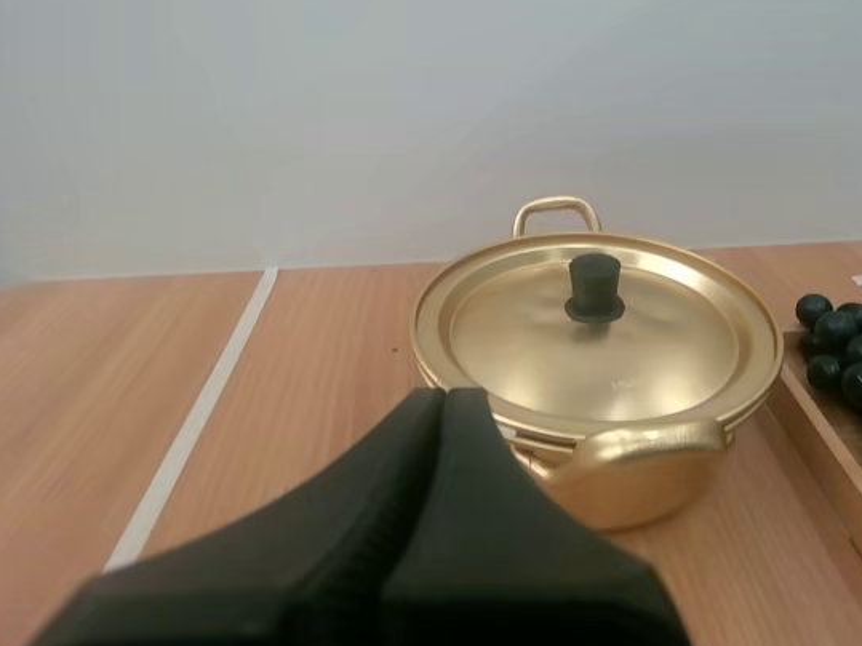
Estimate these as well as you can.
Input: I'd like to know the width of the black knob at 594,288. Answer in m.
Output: 0.021 meters
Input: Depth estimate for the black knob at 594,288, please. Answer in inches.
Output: 10.9 inches
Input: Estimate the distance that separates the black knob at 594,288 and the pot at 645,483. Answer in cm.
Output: 8.4 centimeters
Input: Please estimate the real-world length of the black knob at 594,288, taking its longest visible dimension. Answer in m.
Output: 0.032 meters
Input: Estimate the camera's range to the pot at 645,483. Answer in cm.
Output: 24.6 centimeters
